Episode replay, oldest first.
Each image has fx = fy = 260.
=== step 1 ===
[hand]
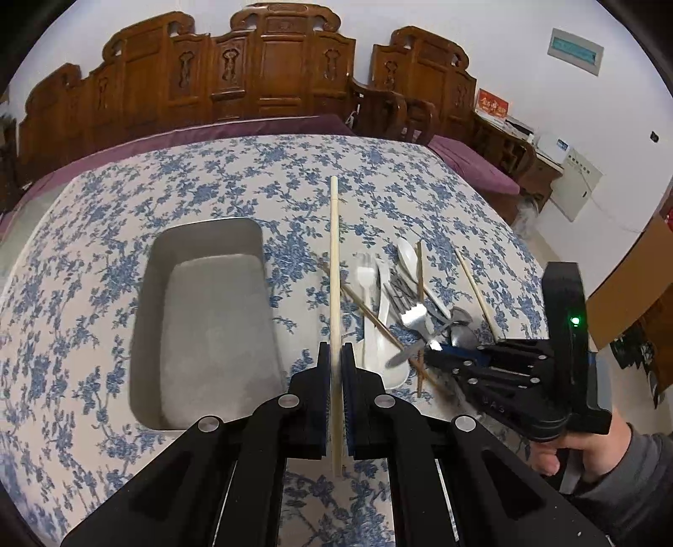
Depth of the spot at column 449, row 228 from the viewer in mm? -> Depth: 409 millimetres.
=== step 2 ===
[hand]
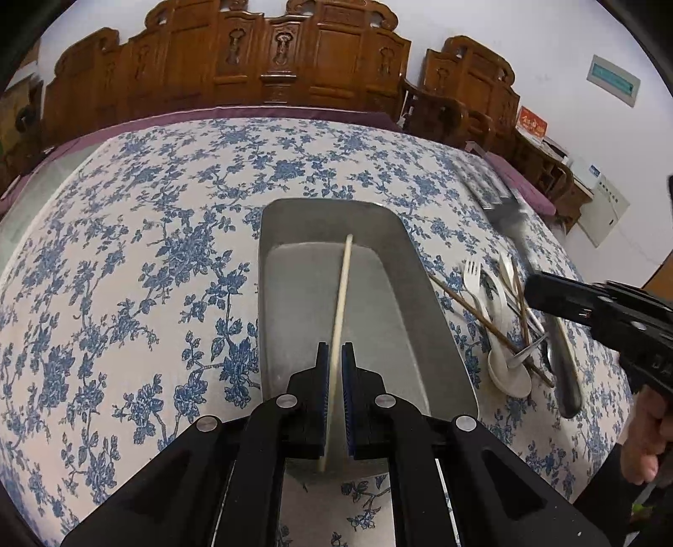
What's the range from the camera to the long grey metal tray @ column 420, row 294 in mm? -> The long grey metal tray @ column 420, row 294 sits about 198 millimetres away.
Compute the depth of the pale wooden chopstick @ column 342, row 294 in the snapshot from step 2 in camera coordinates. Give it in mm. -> Looks like 220 millimetres.
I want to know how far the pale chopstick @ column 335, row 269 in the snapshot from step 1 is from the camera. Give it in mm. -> Roughly 169 millimetres.
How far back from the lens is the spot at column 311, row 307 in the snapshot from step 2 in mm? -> 212 millimetres.
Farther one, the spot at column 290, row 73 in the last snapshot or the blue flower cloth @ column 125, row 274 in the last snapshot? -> The spot at column 290, row 73 in the last snapshot lies farther out.
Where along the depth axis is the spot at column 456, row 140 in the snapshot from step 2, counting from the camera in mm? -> Roughly 668 millimetres from the viewpoint.
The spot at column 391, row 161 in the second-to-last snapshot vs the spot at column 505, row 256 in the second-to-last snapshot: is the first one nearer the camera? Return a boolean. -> False
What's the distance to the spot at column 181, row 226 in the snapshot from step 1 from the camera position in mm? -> 240 millimetres, roughly.
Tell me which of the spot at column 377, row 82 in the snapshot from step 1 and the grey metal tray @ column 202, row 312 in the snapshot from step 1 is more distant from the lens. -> The farther one is the spot at column 377, row 82 in the snapshot from step 1.
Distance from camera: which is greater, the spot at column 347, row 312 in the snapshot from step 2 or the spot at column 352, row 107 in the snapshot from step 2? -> Probably the spot at column 352, row 107 in the snapshot from step 2.
